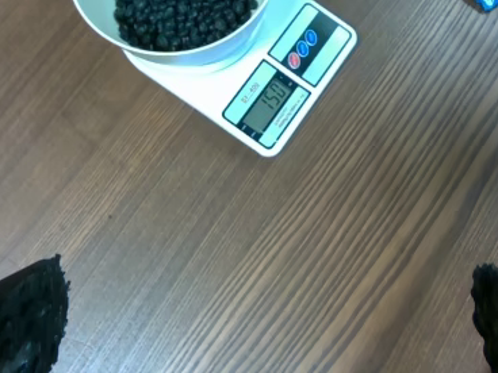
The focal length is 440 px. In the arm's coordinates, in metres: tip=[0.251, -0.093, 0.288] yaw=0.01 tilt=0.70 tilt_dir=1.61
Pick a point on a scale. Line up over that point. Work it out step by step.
Scale: pixel (256, 91)
Where the gripper would land: (286, 252)
Offset right in the image ≈ -0.029 m
Offset up in the image ≈ 0.143 m
Image right, in the arm's axes = (cos(yaw), sin(yaw)) = (cos(0.01), sin(0.01)) = (1.000, 0.010)
Image up, in the arm's axes = (-sin(yaw), cos(yaw)) = (-0.010, 1.000)
Move = offset right × image right + offset up × image up = -0.029 × (1.000, 0.010) + 0.143 × (-0.010, 1.000) = (-0.030, 0.143) m
New position = tip + move = (0.251, -0.093) + (-0.030, 0.143) = (0.221, 0.050) m
Length of the move = √((-0.030)² + 0.143²) = 0.146 m
Lined up to begin with (within 0.02 m)? 0.146 ≥ 0.02, so no
